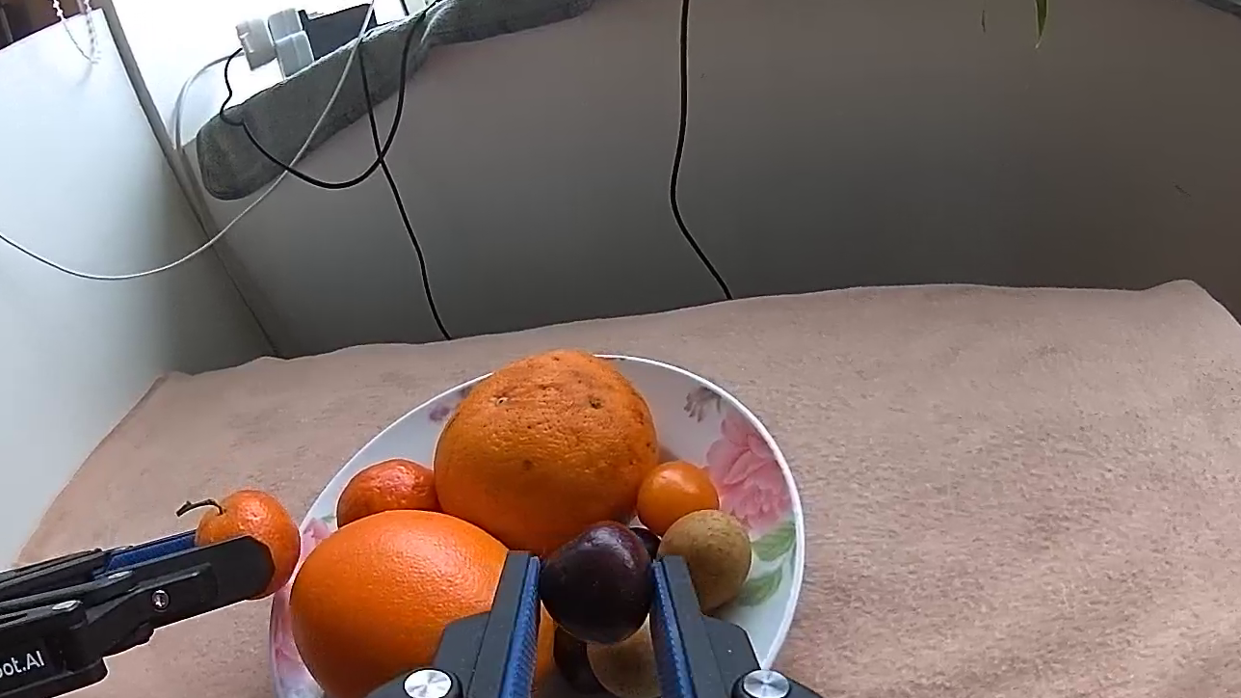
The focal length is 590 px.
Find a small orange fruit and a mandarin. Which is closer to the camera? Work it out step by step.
Small orange fruit: pixel (677, 496), depth ~ 16.5 cm
Mandarin: pixel (386, 491), depth ~ 18.5 cm
Comparison: 16.5 < 18.5
Answer: small orange fruit
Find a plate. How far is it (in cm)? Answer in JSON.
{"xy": [752, 469], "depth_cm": 17.6}
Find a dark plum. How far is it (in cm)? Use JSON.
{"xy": [595, 582], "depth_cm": 10.8}
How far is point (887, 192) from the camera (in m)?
0.347
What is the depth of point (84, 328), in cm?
38.6
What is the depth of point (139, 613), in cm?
11.4
